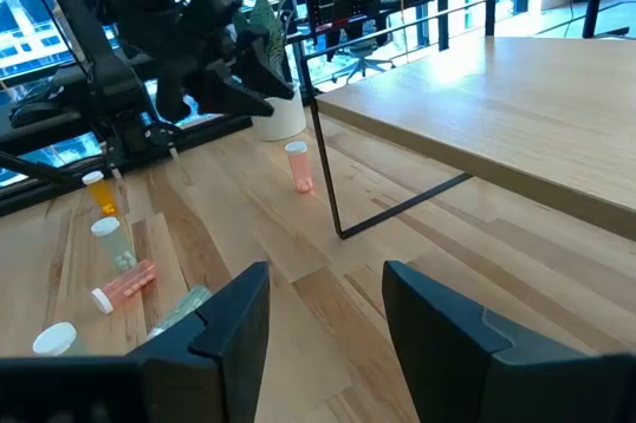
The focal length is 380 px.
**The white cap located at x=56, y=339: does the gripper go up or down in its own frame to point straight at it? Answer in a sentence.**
In the gripper's frame, the vertical direction toward the white cap located at x=56, y=339 is down.

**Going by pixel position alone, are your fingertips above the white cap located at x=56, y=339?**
Yep.

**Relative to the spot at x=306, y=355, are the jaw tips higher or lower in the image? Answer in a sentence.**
In the image, the jaw tips appear higher than the spot at x=306, y=355.

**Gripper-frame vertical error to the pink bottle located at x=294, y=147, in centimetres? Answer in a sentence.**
For the arm to point straight at the pink bottle located at x=294, y=147, its up/down shift in the end effector's frame is 3.7 cm down.

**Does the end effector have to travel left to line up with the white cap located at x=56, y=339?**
yep

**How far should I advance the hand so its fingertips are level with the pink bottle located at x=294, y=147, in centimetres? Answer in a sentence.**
Along the gripper's pointing direction, the pink bottle located at x=294, y=147 lies ahead of the fingertips by 38.3 cm.

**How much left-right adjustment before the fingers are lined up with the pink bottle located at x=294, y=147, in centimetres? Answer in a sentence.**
The lateral offset of the pink bottle located at x=294, y=147 from the gripper fingertips is 1.3 cm to the left.

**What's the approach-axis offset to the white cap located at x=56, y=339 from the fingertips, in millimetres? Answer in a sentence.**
The gripper's remaining advance to be level with the white cap located at x=56, y=339 is 118 mm.

